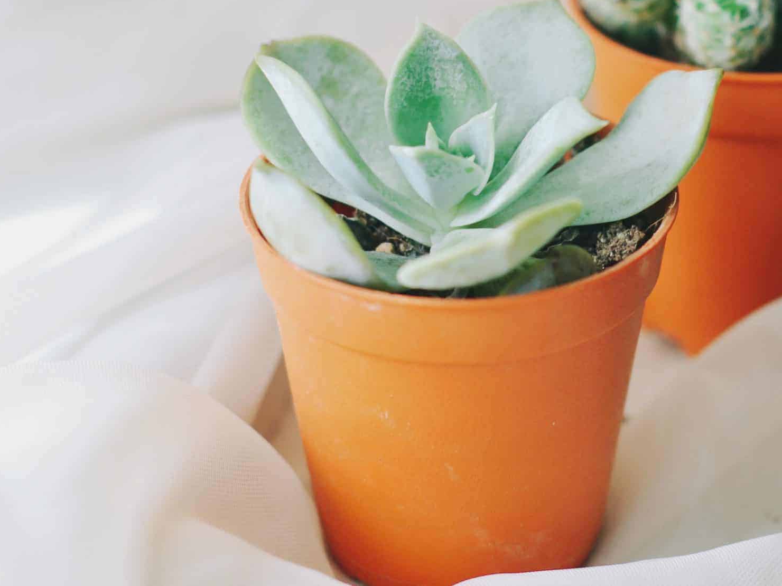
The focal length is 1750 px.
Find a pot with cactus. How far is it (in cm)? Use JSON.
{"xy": [781, 34], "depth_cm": 31.5}
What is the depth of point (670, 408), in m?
0.30
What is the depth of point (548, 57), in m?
0.26
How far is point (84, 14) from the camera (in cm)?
33.2
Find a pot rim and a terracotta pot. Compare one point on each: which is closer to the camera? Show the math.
Pot rim: at (463, 304), depth: about 23.8 cm
Terracotta pot: at (774, 178), depth: about 30.8 cm
Depths: 23.8 < 30.8
Answer: pot rim
